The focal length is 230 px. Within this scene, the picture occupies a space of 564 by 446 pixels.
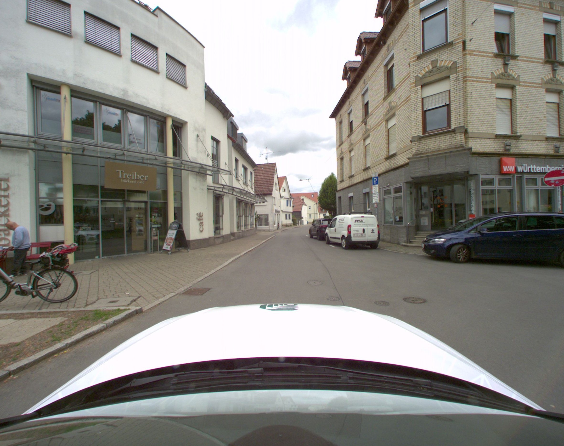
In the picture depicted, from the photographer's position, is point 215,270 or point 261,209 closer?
point 215,270

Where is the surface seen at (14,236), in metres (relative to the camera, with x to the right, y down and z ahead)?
(-7.47, 0.36, 6.27)

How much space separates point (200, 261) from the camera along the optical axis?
8.36m

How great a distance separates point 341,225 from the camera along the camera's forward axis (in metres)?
11.8

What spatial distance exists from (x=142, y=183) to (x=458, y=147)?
12.7 meters

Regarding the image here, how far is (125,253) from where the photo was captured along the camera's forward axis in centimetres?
1046

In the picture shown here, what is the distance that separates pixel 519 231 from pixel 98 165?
14.4 meters

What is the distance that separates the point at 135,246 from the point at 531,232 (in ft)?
50.1

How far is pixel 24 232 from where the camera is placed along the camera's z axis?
6387mm

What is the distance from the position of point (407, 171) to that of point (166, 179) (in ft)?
37.2

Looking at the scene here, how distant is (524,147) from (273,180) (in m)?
25.5

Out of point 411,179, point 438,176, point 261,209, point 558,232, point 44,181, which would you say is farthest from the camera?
point 261,209

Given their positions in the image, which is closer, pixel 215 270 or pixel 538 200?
pixel 215 270

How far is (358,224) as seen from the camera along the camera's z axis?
36.5ft

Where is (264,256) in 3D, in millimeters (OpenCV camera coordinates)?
(-762, 1355, 9699)

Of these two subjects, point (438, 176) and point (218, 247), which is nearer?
point (438, 176)

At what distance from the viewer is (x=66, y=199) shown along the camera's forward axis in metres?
7.82

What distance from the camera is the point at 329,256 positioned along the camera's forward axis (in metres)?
9.21

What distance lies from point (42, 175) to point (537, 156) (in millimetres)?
19612

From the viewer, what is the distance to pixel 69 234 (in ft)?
25.9

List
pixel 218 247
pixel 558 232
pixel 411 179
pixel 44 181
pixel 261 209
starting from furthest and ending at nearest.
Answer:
pixel 261 209 → pixel 218 247 → pixel 411 179 → pixel 44 181 → pixel 558 232

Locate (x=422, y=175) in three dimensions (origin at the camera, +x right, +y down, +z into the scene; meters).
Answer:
(5.84, -1.98, 9.82)

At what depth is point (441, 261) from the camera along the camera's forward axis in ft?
25.9
